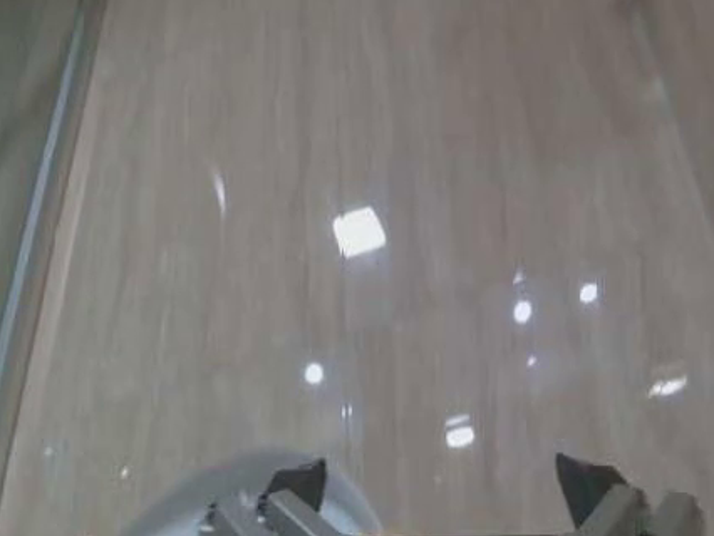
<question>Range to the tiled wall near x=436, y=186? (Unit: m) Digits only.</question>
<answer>0.74</answer>
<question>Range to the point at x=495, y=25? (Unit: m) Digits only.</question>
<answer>0.82</answer>
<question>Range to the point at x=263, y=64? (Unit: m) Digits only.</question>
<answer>0.99</answer>
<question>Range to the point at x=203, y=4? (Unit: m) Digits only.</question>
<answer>1.17</answer>
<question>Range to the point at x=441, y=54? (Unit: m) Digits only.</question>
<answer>0.83</answer>
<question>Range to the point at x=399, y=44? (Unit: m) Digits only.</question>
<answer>0.88</answer>
